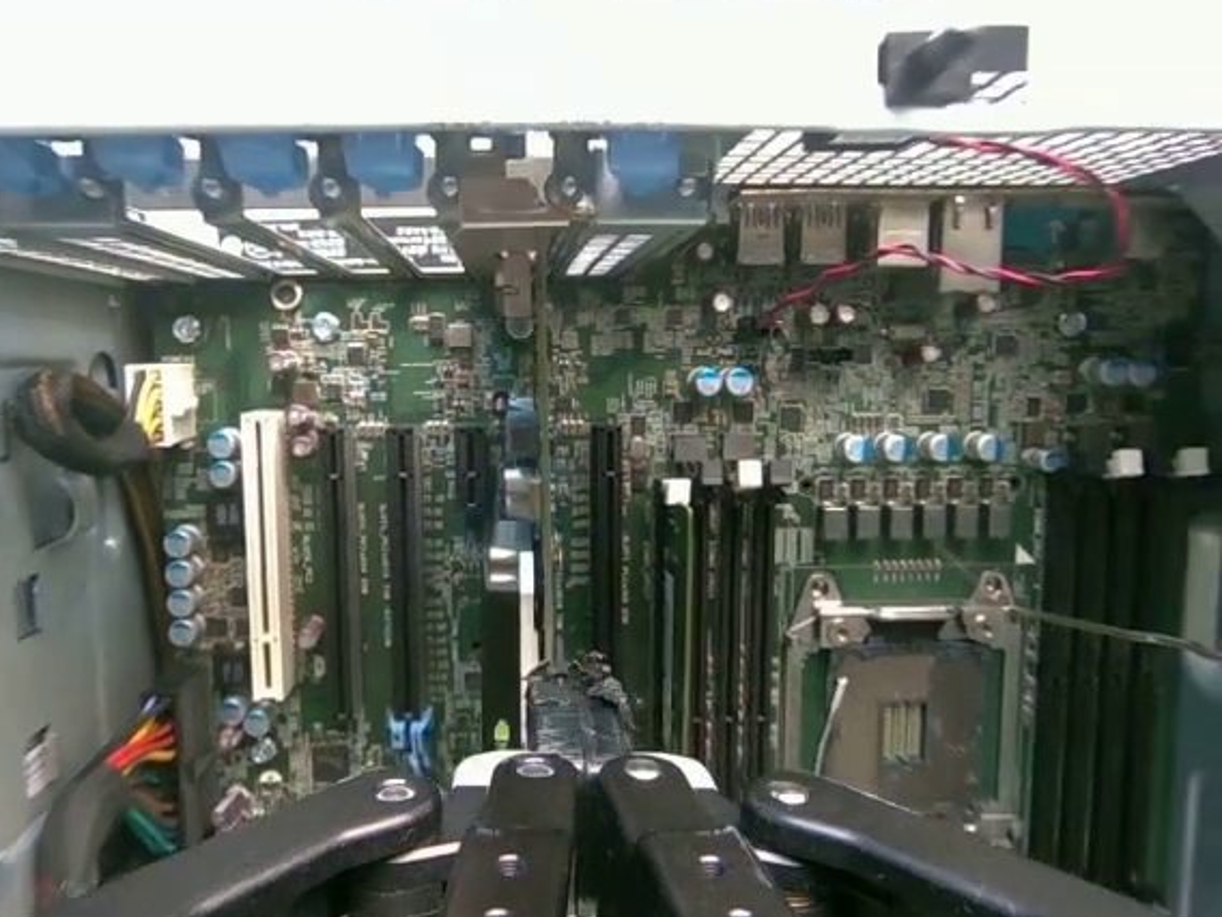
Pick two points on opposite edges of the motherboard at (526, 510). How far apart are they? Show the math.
Physical size ≈ 27.8 cm
Edges: (165, 500), (1057, 526)
Size in the image = √((1057 − 165)² + (526 − 500)²) = 892 px
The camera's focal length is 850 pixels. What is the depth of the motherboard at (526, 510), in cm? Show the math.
Distance = focal length × physical size ÷ size in the image = 850 × 27.8 ÷ 892 = 26.5 cm
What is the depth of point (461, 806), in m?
0.104
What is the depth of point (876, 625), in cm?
26.5
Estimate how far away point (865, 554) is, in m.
0.265
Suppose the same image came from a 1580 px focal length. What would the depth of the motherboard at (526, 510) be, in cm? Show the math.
Distance = focal length × physical size ÷ size in the image = 1580 × 27.8 ÷ 892 = 49.2 cm
